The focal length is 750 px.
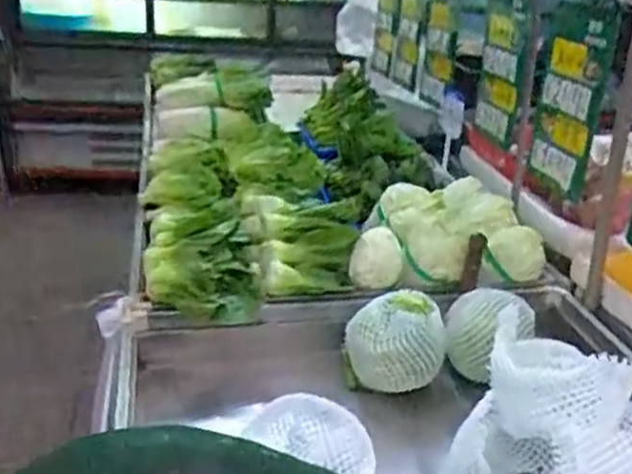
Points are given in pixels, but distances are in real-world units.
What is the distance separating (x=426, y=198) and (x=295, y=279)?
416 mm

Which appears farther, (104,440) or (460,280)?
(460,280)

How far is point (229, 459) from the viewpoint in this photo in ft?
2.34

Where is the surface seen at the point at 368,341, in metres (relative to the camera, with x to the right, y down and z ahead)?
(0.084, 0.167, 1.191)

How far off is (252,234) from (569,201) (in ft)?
2.15

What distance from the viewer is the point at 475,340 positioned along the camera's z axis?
1.19 meters

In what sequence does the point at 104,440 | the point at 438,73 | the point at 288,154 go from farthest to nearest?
1. the point at 438,73
2. the point at 288,154
3. the point at 104,440

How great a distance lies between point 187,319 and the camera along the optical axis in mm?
1211

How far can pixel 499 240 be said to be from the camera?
145.4 cm

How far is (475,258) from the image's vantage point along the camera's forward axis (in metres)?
1.40

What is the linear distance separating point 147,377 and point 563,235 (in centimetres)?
88.4

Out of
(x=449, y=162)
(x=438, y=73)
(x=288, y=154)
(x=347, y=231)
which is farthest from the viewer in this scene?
(x=438, y=73)

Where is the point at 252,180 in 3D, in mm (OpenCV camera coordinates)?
(-143, -127, 1694)

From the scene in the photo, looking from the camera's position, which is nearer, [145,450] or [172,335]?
[145,450]

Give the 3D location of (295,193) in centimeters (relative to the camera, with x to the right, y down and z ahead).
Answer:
(-4.6, -9.8, 168.2)

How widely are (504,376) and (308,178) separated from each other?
3.025 feet

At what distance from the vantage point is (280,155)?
184.6 centimetres

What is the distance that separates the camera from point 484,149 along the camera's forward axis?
1.97 m

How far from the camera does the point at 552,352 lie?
111.7 cm

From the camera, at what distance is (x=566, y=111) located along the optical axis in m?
1.49

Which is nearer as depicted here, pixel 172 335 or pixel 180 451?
pixel 180 451

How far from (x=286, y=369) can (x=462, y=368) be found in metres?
0.29

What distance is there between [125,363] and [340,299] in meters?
0.37
